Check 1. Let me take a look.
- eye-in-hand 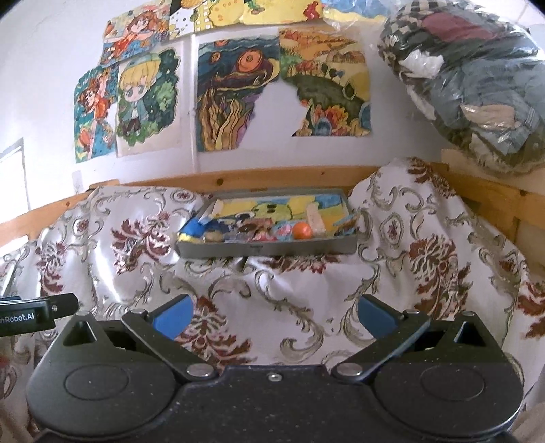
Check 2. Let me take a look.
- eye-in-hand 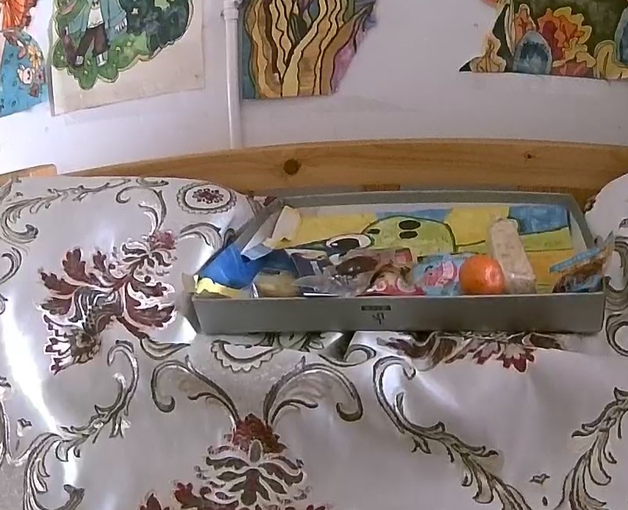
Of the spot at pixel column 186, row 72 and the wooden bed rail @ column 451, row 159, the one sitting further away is the spot at pixel column 186, row 72.
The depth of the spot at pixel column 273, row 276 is 0.529 m.
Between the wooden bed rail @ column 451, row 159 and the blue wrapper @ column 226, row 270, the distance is 0.295 m.
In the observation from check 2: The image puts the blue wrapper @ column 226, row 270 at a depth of 0.570 m.
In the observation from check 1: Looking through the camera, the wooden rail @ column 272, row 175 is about 0.677 m away.
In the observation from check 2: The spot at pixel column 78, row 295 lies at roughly 0.527 m from the camera.
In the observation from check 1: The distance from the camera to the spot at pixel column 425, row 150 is 0.678 m.
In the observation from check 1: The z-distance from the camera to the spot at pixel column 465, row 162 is 0.514 m.
